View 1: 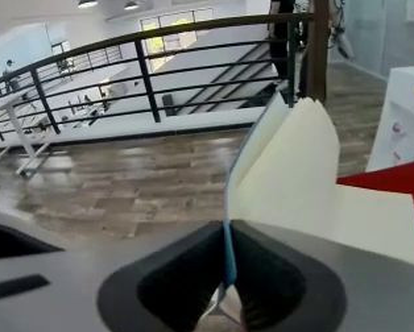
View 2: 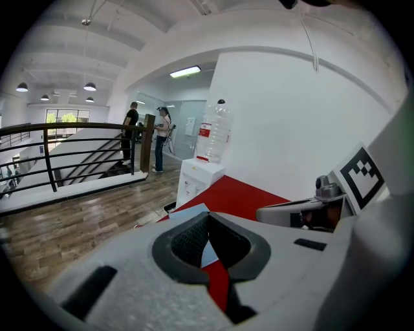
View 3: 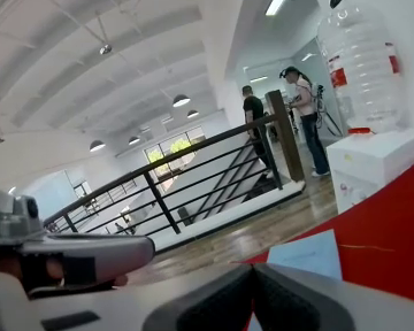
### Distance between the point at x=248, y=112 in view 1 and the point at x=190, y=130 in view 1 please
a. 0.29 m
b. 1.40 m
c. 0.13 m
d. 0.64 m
d. 0.64 m

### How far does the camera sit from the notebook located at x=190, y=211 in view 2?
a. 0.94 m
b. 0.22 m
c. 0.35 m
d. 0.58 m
c. 0.35 m

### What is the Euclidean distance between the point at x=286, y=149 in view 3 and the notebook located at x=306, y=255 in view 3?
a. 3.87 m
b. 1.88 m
b. 1.88 m

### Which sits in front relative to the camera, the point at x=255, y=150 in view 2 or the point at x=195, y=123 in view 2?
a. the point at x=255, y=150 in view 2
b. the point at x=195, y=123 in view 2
a. the point at x=255, y=150 in view 2

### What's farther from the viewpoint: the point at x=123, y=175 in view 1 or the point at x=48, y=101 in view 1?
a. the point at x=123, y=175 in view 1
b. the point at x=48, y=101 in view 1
b. the point at x=48, y=101 in view 1

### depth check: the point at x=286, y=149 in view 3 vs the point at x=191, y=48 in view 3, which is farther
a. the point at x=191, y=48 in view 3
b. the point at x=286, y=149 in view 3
a. the point at x=191, y=48 in view 3

